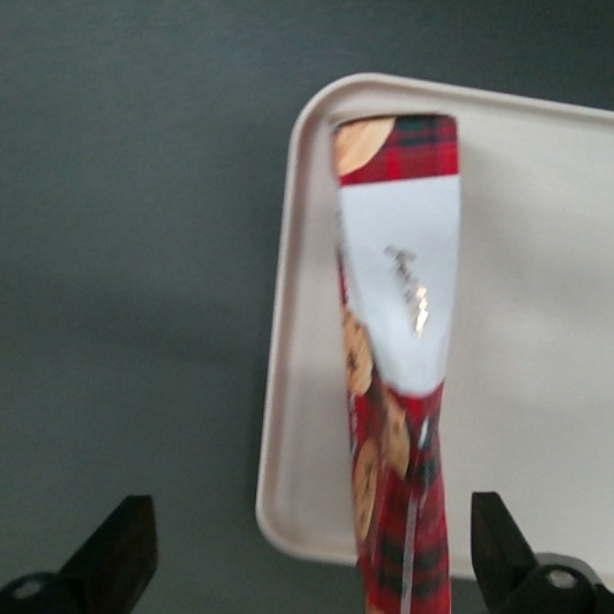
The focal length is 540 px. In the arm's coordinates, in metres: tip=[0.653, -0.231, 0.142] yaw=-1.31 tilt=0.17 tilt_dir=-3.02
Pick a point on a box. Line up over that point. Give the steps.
Box: at (398, 358)
Where the gripper would land: (330, 338)
Offset right in the picture ≈ 0.030 m
Offset up in the picture ≈ 0.025 m (measured in the arm's xy plane; from this camera angle, the point appears below the landing spot)
Picture right, in the arm's axes = (cos(yaw), sin(yaw)) = (cos(-1.31), sin(-1.31)) = (0.258, -0.966)
Picture up, in the arm's axes = (-sin(yaw), cos(yaw)) = (0.966, 0.258)
Move = offset right × picture right + offset up × picture up = 0.030 × (0.258, -0.966) + 0.025 × (0.966, 0.258) = (0.032, -0.023) m
Goal = tip + move = (0.653, -0.231) + (0.032, -0.023) = (0.685, -0.254) m
Length of the move = √(0.032² + (-0.023)²) = 0.039 m
Lined up before moving (within 0.02 m)? 0.039 ≥ 0.02, so no
